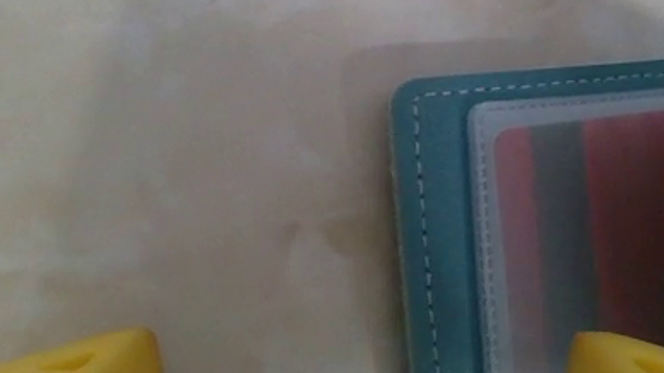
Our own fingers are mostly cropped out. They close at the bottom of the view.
The red card located at [644, 218]: nearer than 0.92in to the end effector's fingertips? Return JSON.

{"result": false}

